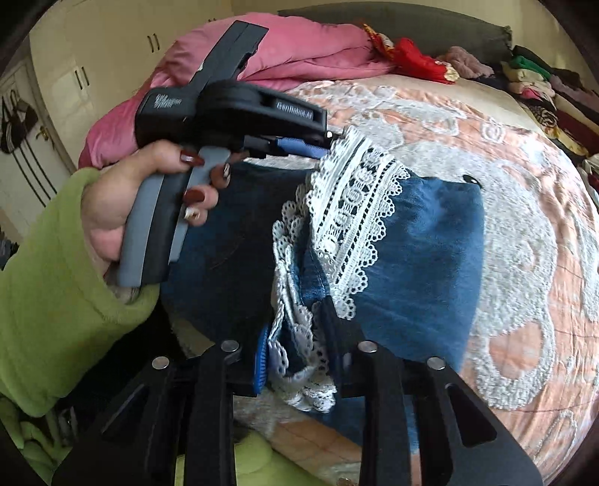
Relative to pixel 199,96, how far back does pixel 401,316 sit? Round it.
3 cm farther.
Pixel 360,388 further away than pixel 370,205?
nope
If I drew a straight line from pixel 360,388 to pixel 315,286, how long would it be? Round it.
7 cm or so.
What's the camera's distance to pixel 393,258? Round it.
Approximately 16 cm.
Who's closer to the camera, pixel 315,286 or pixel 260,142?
Pretty sure it's pixel 315,286.
